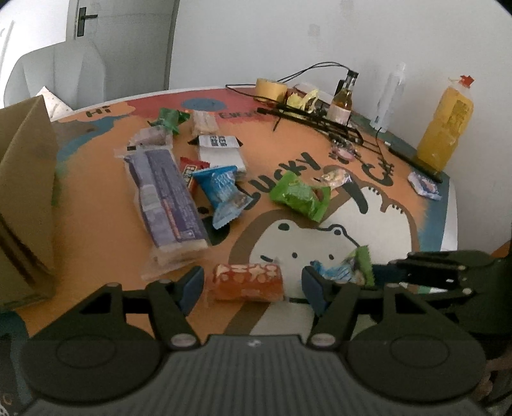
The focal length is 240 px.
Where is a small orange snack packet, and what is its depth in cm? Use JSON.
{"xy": [246, 282], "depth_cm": 15.4}
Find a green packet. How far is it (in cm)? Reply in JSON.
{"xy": [301, 195], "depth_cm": 24.4}
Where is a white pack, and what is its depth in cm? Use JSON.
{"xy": [221, 150], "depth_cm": 26.8}
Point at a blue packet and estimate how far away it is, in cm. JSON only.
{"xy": [221, 189], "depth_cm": 21.1}
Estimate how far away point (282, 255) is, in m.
0.21
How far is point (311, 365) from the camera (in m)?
0.05
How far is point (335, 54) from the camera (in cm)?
72.2
